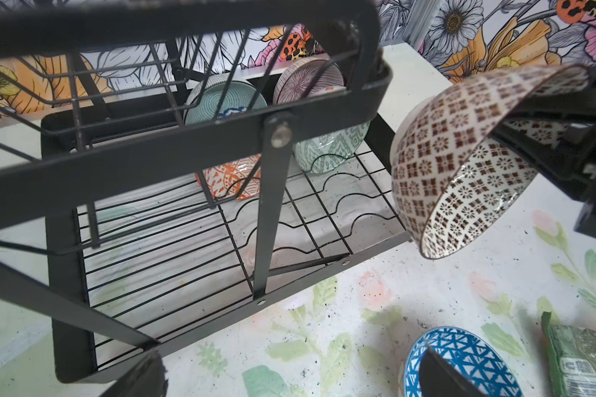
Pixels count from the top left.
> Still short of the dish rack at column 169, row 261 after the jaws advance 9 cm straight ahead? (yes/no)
Yes
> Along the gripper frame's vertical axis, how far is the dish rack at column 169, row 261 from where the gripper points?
Down: 8.9 cm
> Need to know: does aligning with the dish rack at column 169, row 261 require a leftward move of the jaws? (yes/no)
Yes
